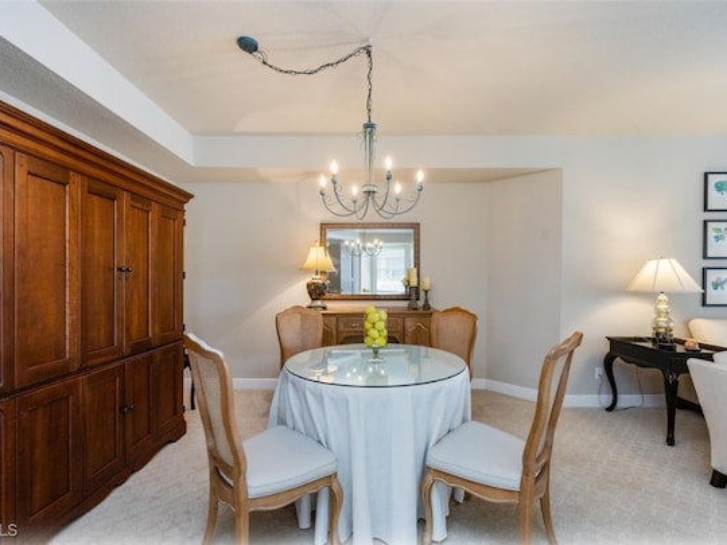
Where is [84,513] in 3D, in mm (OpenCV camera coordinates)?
(-1492, 1287, 1975)

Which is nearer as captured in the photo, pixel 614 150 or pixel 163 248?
pixel 163 248

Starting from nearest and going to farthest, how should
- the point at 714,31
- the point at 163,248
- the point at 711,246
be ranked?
the point at 714,31
the point at 163,248
the point at 711,246

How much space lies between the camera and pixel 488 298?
419 cm

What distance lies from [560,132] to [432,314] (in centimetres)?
208

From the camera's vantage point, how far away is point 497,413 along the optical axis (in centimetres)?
343

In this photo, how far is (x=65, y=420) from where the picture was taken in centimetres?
184

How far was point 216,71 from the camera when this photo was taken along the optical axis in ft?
7.80

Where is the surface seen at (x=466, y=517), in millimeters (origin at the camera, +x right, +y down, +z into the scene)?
(547, 1298, 1972)

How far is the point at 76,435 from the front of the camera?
190 cm

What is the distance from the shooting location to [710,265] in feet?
11.8

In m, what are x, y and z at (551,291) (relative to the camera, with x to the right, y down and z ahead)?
(1.85, 0.19, 3.68)

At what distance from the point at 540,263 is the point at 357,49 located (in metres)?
2.71

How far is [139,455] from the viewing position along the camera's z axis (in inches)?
95.1

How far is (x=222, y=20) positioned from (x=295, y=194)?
2.28 meters

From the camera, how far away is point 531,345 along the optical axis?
3832 millimetres

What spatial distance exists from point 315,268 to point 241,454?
2.40 meters

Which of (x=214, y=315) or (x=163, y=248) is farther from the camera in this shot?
(x=214, y=315)

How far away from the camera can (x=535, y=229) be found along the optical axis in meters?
3.80

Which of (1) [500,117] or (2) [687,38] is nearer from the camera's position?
(2) [687,38]

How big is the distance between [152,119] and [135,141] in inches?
8.7

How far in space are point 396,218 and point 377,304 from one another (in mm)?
984

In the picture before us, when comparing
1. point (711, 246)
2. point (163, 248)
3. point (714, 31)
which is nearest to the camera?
point (714, 31)
